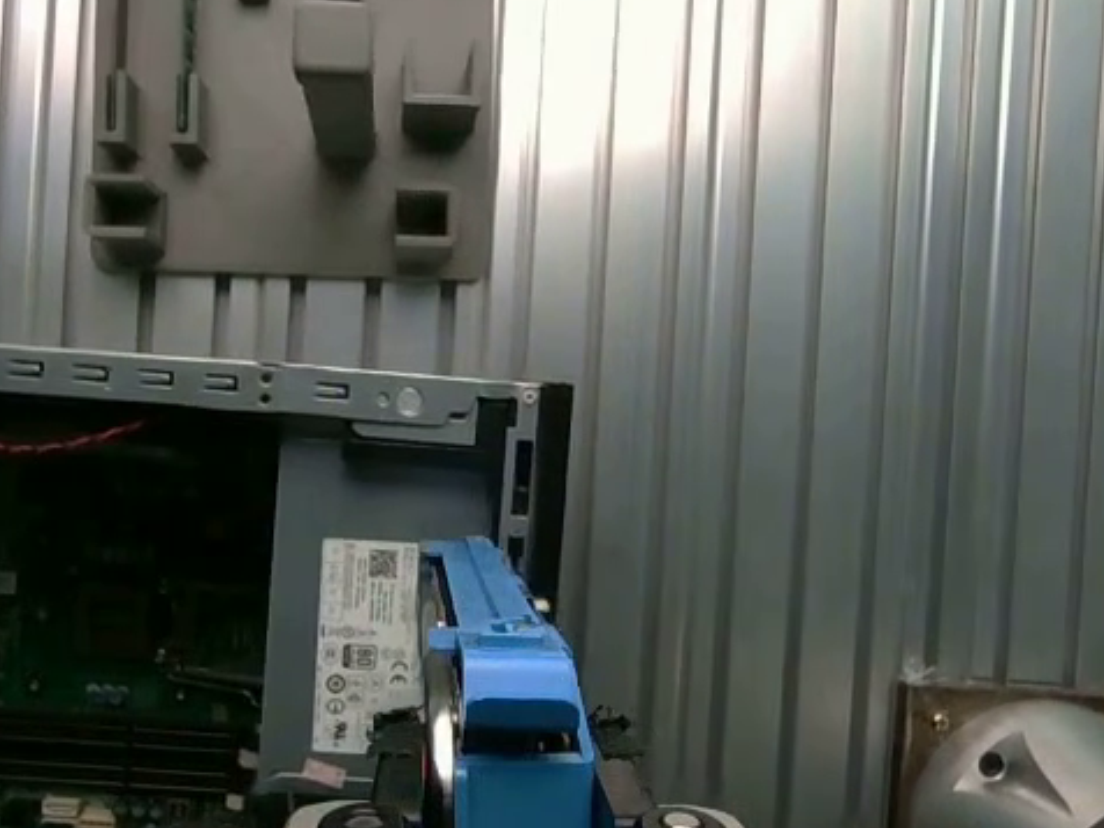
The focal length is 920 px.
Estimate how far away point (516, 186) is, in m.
0.489
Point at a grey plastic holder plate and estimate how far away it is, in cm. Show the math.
Position in the image: (256, 209)
Edges: (96, 62), (492, 74)
Apparent span = √((492 − 96)² + (74 − 62)²) = 396 px
Physical span ≈ 20.4 cm
Depth = focal length × physical span ÷ apparent span = 920 × 20.4 ÷ 396 = 47.4 cm
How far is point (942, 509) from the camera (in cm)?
49.9
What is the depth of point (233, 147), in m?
0.476
